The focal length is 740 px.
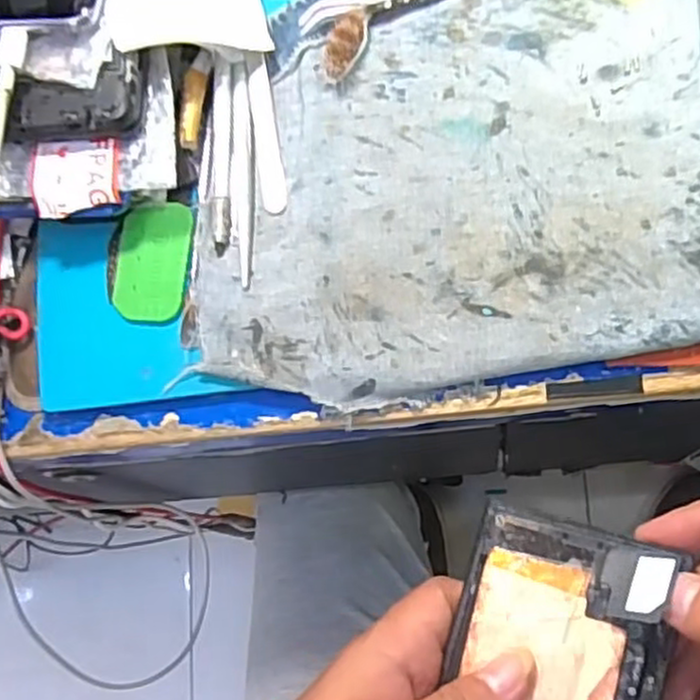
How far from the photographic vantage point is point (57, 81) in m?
0.33

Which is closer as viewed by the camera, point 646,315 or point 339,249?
point 646,315

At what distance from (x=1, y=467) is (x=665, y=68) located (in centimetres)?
35.9

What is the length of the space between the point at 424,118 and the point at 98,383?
0.638ft

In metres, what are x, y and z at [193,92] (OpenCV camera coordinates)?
(-0.072, -0.117, 0.368)

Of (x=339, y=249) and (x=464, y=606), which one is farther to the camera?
(x=339, y=249)

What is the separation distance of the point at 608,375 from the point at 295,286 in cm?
14.4

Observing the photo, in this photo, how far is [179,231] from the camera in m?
0.36

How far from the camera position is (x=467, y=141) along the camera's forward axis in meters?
0.35

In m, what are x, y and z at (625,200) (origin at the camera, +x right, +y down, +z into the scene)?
(0.119, -0.062, 0.325)

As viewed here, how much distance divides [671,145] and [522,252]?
77 millimetres

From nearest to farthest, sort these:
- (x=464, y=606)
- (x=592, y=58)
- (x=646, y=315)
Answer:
(x=464, y=606), (x=646, y=315), (x=592, y=58)

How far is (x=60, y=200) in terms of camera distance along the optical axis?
346 mm

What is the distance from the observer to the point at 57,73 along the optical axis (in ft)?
1.09

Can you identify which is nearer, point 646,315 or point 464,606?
point 464,606

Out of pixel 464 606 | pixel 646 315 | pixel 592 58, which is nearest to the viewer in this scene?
pixel 464 606

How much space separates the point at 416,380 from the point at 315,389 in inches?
1.78

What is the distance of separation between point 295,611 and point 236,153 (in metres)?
0.34

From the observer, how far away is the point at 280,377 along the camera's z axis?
13.17 inches

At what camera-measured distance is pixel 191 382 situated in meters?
0.34

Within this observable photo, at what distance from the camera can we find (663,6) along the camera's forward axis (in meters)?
0.34

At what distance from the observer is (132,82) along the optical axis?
33.8 cm

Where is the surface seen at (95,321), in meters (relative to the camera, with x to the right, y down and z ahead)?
(-0.119, -0.011, 0.361)
